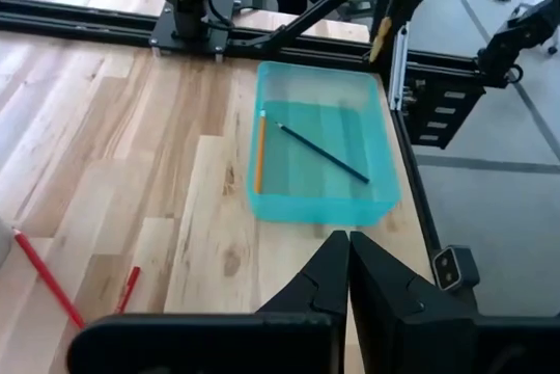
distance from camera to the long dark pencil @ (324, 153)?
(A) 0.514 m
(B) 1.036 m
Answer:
A
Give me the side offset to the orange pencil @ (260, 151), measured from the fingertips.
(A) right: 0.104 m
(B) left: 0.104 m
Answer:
B
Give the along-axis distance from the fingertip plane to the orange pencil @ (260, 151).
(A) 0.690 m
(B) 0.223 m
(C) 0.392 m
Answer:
C
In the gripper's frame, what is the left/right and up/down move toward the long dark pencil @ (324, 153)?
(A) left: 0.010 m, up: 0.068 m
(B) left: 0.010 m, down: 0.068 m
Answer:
B
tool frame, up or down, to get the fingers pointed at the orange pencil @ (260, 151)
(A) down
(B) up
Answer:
A
